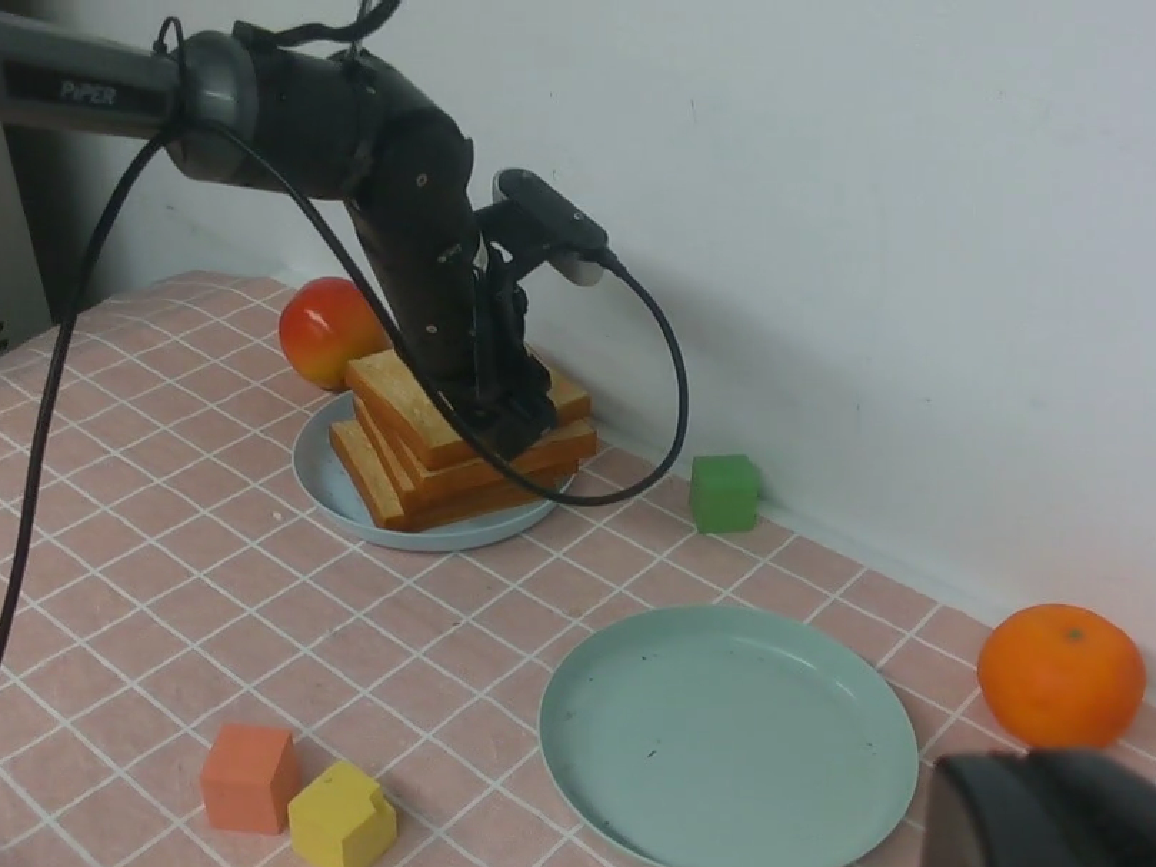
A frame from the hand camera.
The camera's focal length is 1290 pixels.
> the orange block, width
47 mm.
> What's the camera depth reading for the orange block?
609 mm.
